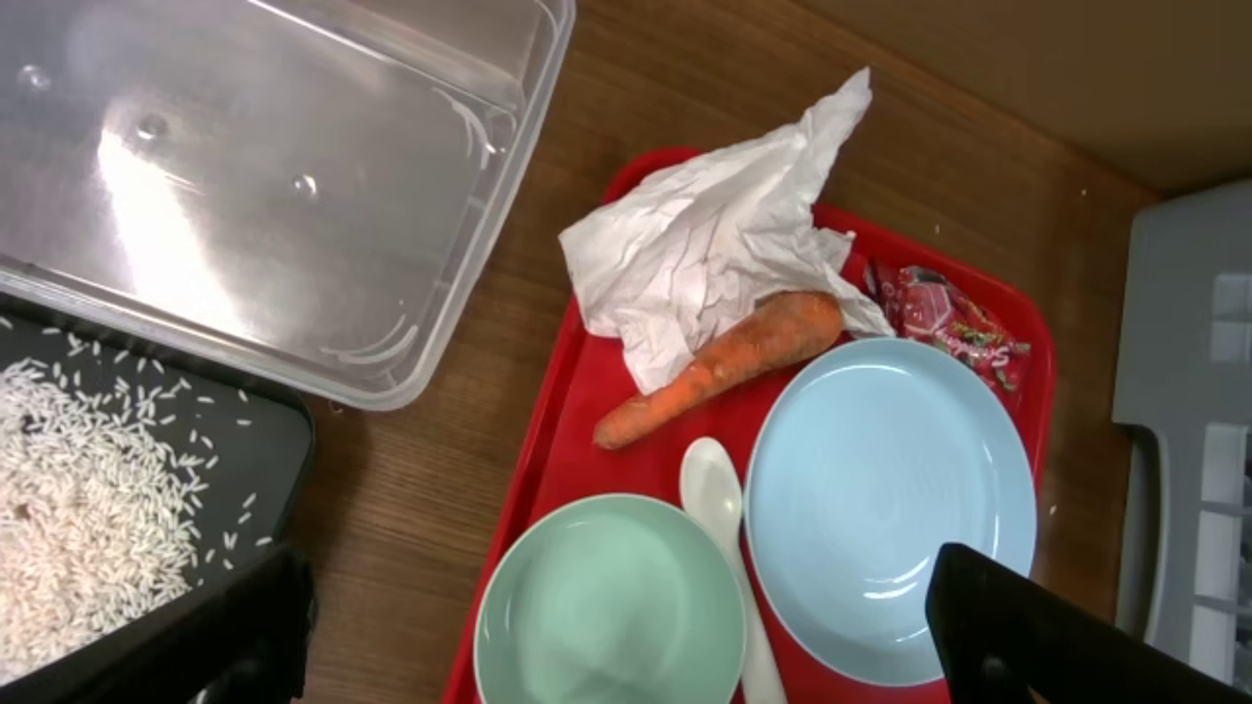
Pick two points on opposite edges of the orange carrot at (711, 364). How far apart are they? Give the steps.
Actual size ≈ 13.1 cm
Opposite edges: (609, 413), (837, 305)
Size in pixels = sqrt((837 - 609)^2 + (413 - 305)^2) = 252 px
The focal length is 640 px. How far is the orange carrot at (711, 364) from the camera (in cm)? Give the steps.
Depth = focal length * actual size / size in pixels = 640 * 13.1 / 252 = 33.3 cm
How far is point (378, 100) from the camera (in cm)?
32.1
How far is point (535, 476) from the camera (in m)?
0.311
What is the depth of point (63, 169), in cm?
28.2
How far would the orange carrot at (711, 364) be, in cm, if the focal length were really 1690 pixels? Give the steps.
Depth = focal length * actual size / size in pixels = 1690 * 13.1 / 252 = 87.9 cm
